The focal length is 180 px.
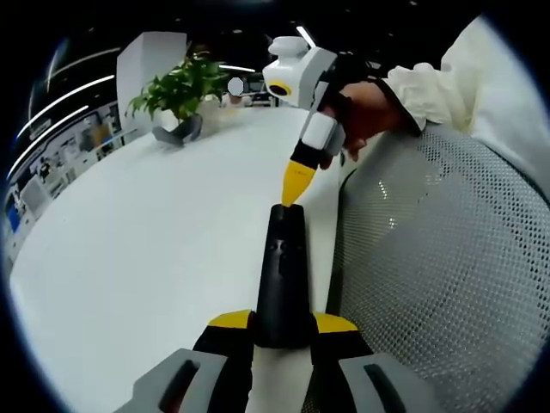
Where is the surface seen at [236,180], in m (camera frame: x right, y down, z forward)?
(-0.074, -0.065, 0.273)

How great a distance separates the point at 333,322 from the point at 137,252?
20.8 centimetres

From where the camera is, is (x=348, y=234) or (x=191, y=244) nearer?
(x=191, y=244)

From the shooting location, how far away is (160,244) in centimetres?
16.7

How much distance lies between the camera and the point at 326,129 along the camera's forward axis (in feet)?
0.45

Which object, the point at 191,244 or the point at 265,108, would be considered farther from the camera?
the point at 265,108

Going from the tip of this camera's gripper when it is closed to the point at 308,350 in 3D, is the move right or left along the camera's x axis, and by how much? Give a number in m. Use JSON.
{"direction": "right", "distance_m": 0.019}

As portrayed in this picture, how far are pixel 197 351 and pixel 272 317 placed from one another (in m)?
0.06

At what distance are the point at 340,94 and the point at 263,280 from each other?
0.574 ft

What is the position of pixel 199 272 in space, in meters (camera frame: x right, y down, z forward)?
(-0.076, 0.045, 0.147)

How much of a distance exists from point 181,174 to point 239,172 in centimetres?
12.0

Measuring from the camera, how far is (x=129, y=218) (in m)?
0.20

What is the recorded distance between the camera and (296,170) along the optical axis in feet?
0.55

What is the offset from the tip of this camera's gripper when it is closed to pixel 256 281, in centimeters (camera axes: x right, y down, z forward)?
(-2.0, -0.1, 1.9)

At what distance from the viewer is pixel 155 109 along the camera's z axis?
1.391 ft

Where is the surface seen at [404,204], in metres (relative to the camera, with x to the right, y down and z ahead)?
(0.113, -0.016, 0.143)

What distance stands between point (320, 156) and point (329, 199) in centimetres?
9.1

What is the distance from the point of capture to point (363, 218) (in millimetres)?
186

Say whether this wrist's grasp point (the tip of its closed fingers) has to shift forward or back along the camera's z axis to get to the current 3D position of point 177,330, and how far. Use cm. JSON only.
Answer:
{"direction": "back", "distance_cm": 2.2}

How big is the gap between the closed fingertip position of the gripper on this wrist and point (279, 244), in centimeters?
4.3

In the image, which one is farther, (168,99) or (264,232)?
(168,99)

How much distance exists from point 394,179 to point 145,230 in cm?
30.1

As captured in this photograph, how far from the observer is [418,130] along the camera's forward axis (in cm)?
13.6

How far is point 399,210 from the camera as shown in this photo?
14.7 centimetres

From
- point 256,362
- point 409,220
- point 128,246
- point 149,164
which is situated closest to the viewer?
point 256,362

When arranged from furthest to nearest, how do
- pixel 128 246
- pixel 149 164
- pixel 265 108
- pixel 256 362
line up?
pixel 265 108
pixel 149 164
pixel 128 246
pixel 256 362

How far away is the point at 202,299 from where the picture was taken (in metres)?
0.13
